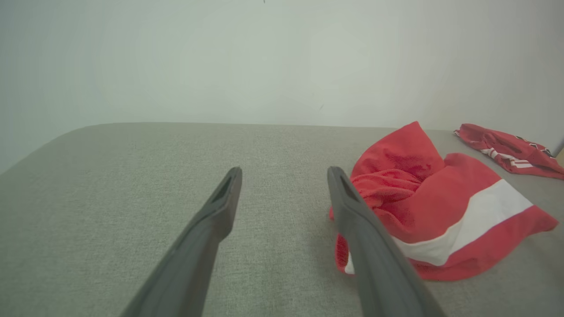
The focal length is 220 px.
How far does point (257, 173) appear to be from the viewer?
29.3 centimetres

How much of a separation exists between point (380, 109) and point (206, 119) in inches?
21.56

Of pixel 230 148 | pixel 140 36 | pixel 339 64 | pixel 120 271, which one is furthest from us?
pixel 339 64

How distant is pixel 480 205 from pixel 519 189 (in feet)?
0.720

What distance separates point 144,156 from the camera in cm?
31.1

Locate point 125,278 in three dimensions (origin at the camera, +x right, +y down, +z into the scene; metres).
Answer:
(-0.131, 0.093, 0.170)

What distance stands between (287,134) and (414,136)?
21.8 cm

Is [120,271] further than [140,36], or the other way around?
[140,36]

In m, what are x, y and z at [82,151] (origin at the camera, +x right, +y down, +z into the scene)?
(-0.315, -0.024, 0.320)

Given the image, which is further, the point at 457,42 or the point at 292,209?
the point at 457,42

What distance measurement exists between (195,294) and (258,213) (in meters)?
0.174

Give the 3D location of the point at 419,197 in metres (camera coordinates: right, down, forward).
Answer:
(0.115, 0.026, 0.176)

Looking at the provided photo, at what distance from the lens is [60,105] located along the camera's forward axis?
1.716 feet

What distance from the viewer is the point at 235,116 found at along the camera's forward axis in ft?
2.032

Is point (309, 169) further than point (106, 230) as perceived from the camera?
Yes

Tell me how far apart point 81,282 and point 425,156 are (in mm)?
367

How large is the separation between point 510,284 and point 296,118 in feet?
1.848

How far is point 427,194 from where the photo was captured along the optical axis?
182 millimetres

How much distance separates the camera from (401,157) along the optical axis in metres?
0.261

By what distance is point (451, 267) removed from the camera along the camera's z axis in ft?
0.650

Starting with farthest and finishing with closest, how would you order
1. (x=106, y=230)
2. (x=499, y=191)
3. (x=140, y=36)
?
(x=140, y=36), (x=499, y=191), (x=106, y=230)

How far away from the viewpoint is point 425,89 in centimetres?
67.7

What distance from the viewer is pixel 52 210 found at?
0.217 metres
